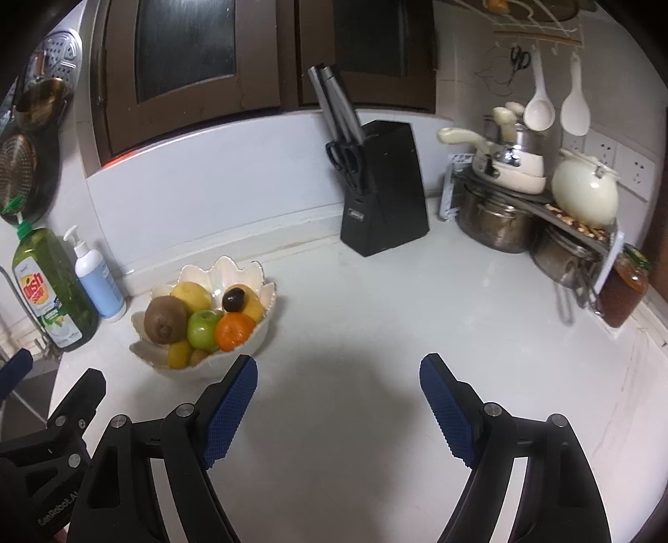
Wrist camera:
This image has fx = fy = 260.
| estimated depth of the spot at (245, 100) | 33cm |
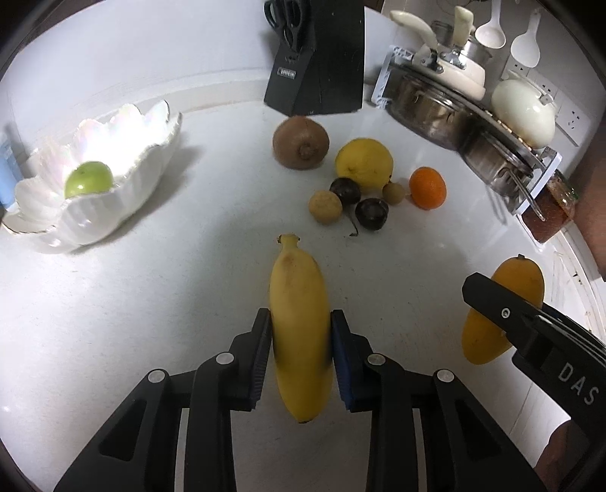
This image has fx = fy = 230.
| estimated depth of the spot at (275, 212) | 19cm |
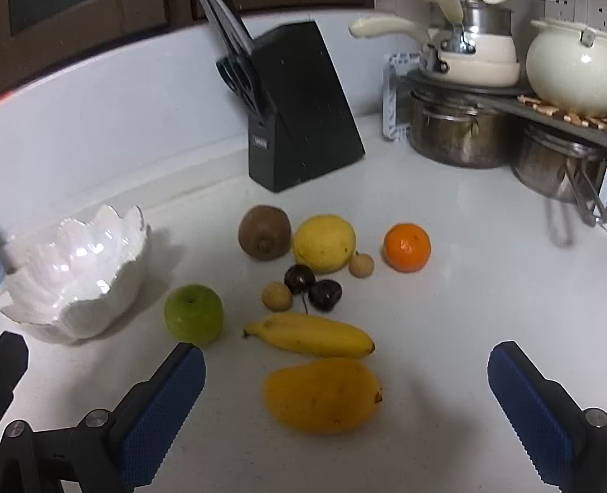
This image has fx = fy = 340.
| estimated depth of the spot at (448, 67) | 42cm |
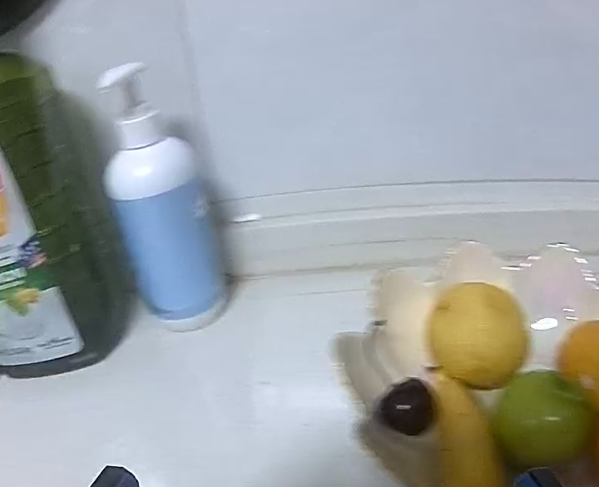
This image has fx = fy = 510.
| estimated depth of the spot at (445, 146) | 37cm |
